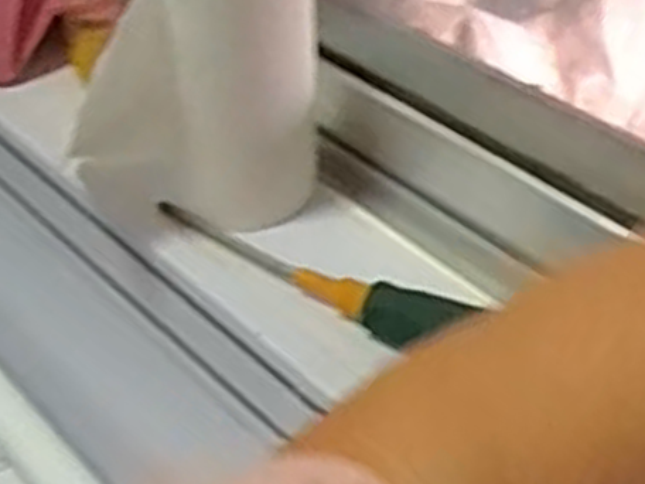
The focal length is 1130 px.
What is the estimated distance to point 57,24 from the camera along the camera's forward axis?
718 mm

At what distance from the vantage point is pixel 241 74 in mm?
548

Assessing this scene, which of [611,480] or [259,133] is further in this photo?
[259,133]

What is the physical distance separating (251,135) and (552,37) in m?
1.391

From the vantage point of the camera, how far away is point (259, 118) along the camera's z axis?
0.579m

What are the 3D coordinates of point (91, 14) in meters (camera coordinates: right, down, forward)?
(-0.143, -0.140, 0.692)

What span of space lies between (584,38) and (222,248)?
4.709 ft

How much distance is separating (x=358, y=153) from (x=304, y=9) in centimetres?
11.3

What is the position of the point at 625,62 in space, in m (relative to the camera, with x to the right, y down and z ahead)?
(0.510, -0.301, 1.888)

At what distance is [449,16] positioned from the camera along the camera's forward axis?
1.613m

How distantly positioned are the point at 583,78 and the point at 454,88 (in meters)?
1.335

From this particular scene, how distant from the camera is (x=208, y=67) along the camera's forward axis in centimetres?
54.3

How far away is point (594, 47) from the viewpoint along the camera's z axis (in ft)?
6.199

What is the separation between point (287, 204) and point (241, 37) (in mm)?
131

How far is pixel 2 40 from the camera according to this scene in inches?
28.24

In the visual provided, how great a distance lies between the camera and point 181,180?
615 millimetres

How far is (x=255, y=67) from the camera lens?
546 mm

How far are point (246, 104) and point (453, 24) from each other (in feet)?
3.637

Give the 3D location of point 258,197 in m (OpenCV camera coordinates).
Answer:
(-0.035, -0.025, 0.623)

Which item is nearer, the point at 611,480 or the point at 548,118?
the point at 611,480
